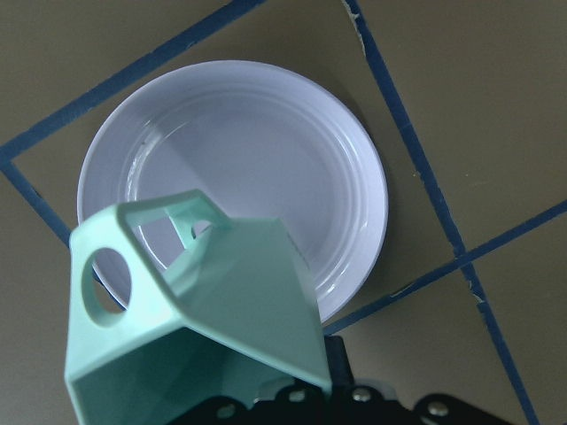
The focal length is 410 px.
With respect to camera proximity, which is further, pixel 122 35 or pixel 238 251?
pixel 122 35

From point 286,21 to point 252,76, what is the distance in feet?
0.136

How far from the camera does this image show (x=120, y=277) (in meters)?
0.283

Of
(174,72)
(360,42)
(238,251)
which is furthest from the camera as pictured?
(360,42)

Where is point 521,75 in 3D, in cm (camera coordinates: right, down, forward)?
(16.1, -9.5, 27.9)

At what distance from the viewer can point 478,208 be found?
0.313 meters

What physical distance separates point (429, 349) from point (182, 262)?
10.95 inches

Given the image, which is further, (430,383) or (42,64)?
(430,383)

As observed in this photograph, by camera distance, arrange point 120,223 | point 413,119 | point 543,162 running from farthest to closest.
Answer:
1. point 543,162
2. point 413,119
3. point 120,223

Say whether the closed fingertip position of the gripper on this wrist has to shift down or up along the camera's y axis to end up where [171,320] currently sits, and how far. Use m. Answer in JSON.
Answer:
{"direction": "up", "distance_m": 0.029}

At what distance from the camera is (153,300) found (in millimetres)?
112

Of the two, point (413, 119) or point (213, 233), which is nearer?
point (213, 233)

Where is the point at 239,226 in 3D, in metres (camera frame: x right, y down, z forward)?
(-0.022, 0.006, 0.198)

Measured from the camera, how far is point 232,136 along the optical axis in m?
0.272

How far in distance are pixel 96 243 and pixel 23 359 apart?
27.0 cm

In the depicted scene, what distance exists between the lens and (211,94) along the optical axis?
0.843 ft

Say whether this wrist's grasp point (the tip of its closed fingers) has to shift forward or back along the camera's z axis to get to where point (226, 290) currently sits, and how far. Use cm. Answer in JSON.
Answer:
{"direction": "back", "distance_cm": 2.8}

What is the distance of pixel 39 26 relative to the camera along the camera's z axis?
24.1cm

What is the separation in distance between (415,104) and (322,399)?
0.731 feet

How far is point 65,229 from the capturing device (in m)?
0.287

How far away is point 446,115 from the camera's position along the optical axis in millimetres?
284

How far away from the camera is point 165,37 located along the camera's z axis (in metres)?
0.251

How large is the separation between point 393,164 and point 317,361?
0.639ft

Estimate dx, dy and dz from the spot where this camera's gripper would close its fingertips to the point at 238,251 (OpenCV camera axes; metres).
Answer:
(-0.031, -0.043, 0.004)

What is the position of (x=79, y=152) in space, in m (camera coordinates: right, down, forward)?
(-0.135, -0.040, 0.269)

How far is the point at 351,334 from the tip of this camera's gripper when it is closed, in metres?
0.193
